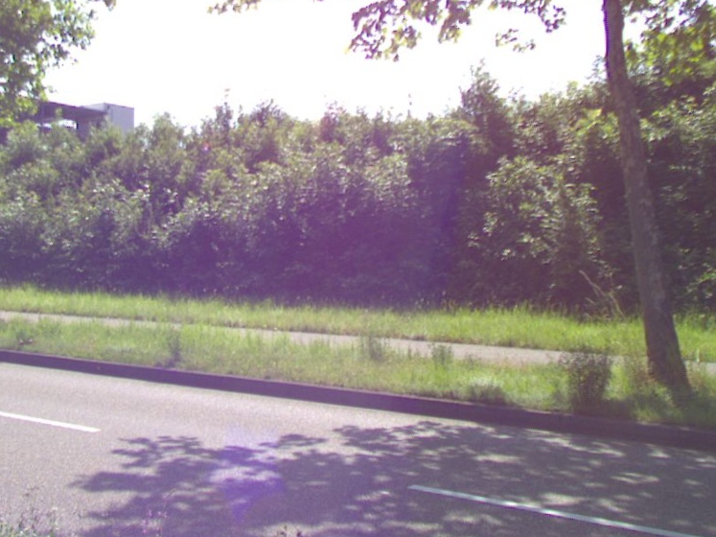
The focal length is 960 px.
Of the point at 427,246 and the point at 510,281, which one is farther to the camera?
the point at 427,246

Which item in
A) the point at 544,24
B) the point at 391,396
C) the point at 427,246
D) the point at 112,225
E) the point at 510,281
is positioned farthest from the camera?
the point at 112,225

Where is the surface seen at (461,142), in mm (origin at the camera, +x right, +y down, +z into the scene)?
(2724, -3354, 26952)

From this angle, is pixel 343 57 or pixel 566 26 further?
pixel 566 26

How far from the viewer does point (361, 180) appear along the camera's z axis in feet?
86.3

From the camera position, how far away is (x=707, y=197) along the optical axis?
23355 millimetres

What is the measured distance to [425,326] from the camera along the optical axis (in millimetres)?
18408

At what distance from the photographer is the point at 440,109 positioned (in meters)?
30.9

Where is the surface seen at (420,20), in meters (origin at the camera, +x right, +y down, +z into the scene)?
(0.81, -3.31, 13.40)

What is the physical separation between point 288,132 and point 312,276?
975 centimetres

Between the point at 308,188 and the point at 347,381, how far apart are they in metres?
16.4

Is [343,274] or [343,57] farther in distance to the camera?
[343,274]

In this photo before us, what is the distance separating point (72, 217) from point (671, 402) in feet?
77.7

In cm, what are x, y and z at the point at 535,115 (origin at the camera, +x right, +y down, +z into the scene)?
(499, -433, 2896)

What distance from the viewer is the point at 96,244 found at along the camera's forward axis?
99.7ft

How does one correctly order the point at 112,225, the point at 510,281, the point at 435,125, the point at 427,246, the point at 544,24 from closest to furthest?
the point at 544,24 → the point at 510,281 → the point at 427,246 → the point at 435,125 → the point at 112,225

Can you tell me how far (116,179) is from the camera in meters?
35.2

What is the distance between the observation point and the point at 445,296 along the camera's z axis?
23.8 metres

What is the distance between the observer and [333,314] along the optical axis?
70.1 feet

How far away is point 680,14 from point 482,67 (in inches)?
621

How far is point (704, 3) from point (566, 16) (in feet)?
5.60

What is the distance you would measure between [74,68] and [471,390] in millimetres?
13927

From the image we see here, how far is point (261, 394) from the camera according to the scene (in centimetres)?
1099
